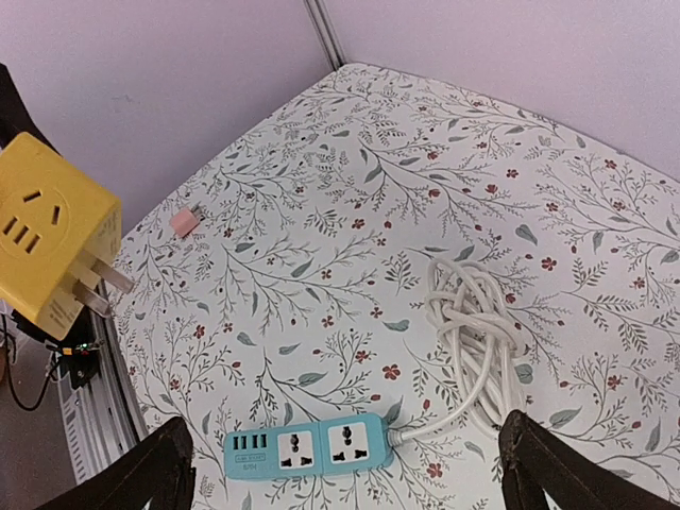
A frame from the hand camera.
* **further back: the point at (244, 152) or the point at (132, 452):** the point at (244, 152)
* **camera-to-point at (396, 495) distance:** 26.5 cm
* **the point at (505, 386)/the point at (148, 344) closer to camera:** the point at (505, 386)
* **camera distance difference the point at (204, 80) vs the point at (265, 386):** 26.6 cm
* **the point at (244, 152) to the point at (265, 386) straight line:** 45.7 cm
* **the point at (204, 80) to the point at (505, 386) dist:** 71.5 cm
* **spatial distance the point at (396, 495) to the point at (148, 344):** 38.5 cm
